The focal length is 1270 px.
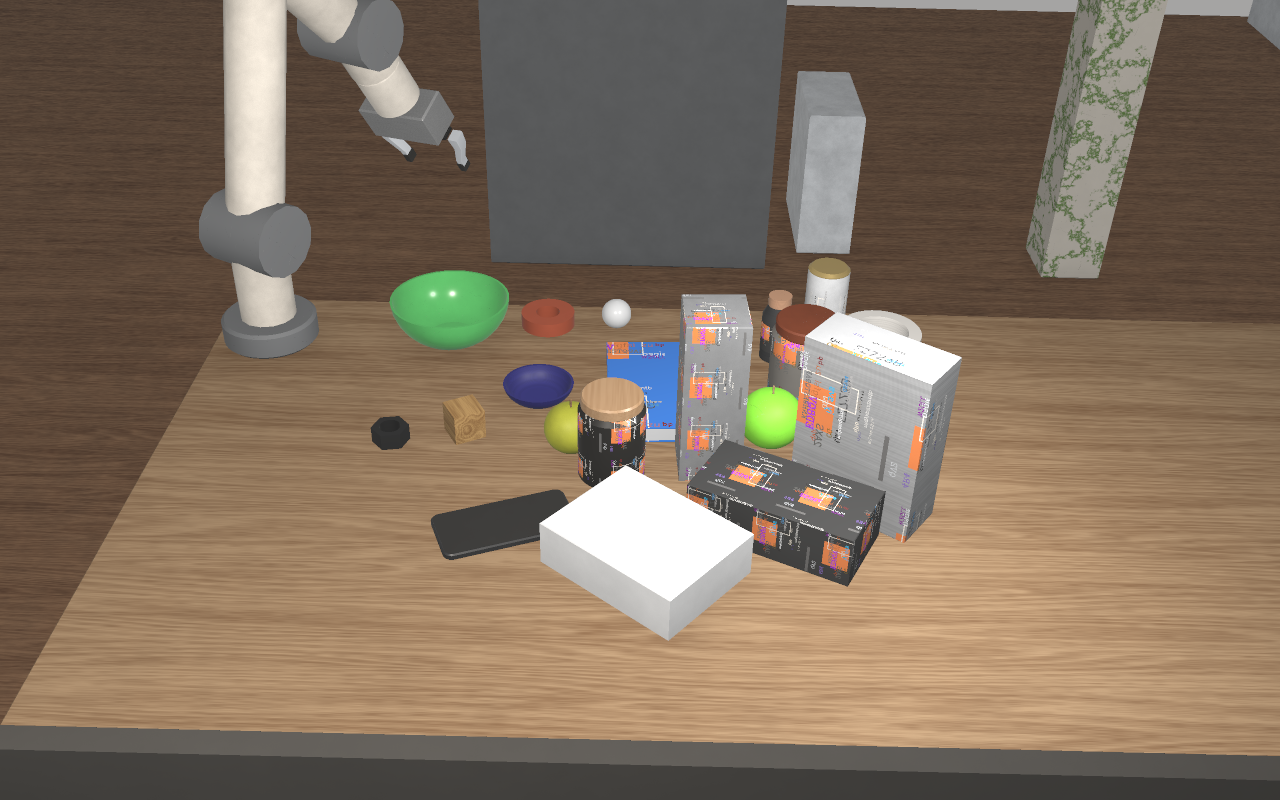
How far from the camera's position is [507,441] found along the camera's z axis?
150.0cm

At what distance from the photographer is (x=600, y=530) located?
128.5 cm

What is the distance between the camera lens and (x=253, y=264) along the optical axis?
1566 mm

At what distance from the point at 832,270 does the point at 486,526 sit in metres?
0.556

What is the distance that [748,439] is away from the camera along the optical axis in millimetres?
1486

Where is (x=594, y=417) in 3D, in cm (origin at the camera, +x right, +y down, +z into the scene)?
(-4.9, 1.9, 136.9)

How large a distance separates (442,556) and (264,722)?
0.263 m

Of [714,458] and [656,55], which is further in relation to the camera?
[656,55]

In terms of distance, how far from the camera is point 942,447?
134.6cm

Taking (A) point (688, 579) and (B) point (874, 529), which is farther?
(B) point (874, 529)

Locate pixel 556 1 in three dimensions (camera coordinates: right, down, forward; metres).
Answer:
(-0.213, -1.015, 3.222)

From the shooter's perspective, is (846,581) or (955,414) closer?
(846,581)

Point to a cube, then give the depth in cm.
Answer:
[464, 419], 147.8 cm

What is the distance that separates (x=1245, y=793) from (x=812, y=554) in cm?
54.0

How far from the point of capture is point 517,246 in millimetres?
3611

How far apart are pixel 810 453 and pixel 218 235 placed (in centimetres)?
77.9

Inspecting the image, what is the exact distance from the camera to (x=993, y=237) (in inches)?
151.39

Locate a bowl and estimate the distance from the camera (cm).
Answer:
(450, 308), 173.2 cm

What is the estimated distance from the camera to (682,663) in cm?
120.6
